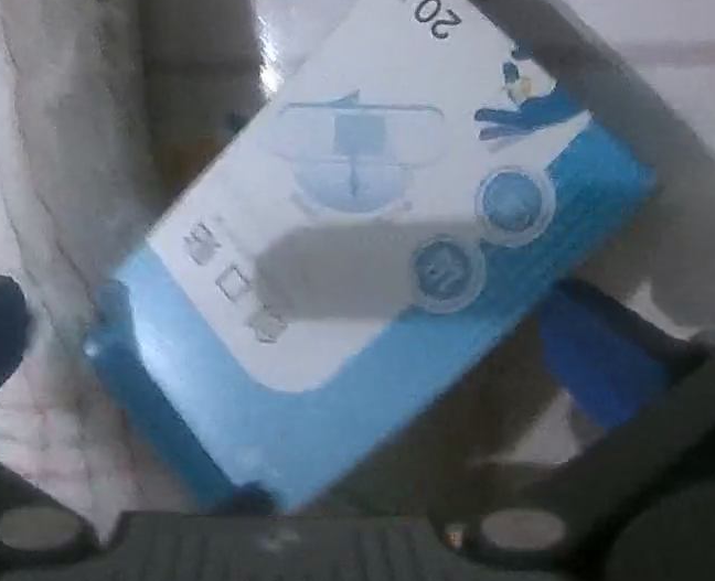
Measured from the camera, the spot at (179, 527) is 63 mm away.
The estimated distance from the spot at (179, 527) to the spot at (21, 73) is 175 mm.
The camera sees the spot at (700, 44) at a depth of 167 mm.
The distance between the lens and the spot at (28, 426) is 243 mm.
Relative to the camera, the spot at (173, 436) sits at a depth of 198 mm.
